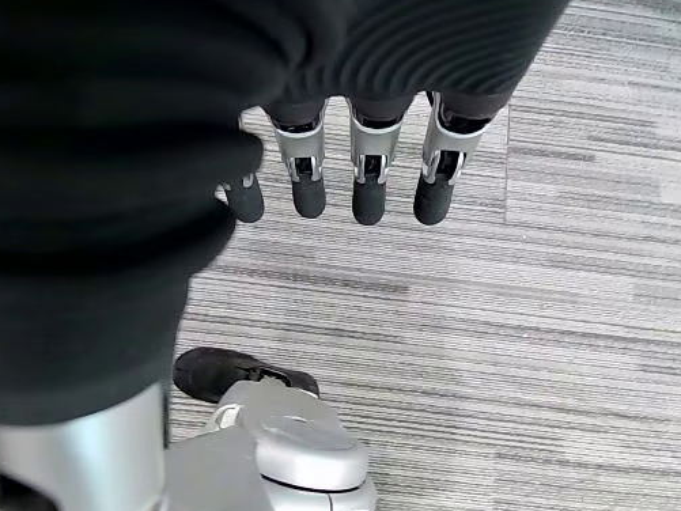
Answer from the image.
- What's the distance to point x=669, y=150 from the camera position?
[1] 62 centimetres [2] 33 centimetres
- 1
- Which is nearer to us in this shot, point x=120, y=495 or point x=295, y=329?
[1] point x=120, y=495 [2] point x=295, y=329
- 1
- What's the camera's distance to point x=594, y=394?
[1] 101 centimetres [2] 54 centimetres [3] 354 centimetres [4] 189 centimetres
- 2
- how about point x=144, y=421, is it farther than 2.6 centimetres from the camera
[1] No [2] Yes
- 2
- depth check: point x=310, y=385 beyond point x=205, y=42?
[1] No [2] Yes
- 2
